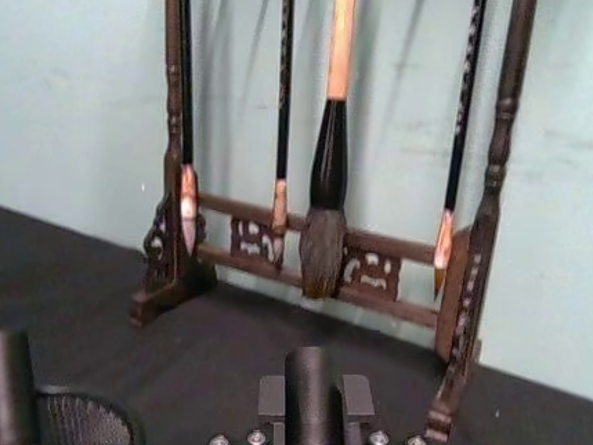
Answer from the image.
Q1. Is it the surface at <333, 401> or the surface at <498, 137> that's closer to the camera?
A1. the surface at <333, 401>

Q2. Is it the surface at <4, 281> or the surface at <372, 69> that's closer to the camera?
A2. the surface at <372, 69>

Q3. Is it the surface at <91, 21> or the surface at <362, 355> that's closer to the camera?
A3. the surface at <362, 355>

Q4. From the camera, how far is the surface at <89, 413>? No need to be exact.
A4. 22 centimeters

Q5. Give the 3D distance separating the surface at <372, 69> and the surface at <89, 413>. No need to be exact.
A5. 30 centimeters

